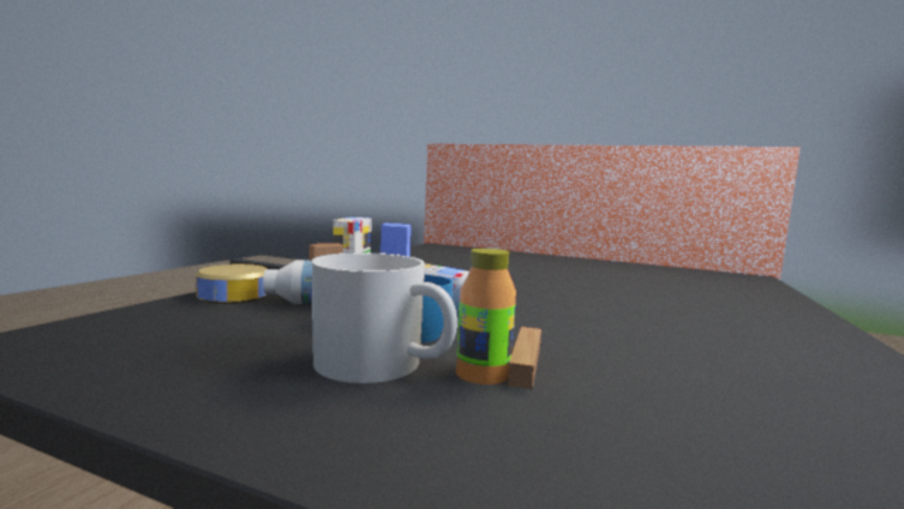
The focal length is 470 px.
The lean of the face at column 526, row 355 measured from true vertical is 90 deg.
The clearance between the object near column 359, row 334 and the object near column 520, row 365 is 4.7 centimetres.
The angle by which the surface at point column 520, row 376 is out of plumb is 0 deg.
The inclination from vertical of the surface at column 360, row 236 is 0 deg.
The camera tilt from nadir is 82 deg.
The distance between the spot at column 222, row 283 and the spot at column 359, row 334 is 28.8 centimetres.
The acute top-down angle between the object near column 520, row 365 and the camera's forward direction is 13 deg.
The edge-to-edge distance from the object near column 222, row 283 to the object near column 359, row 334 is 20.1 centimetres.
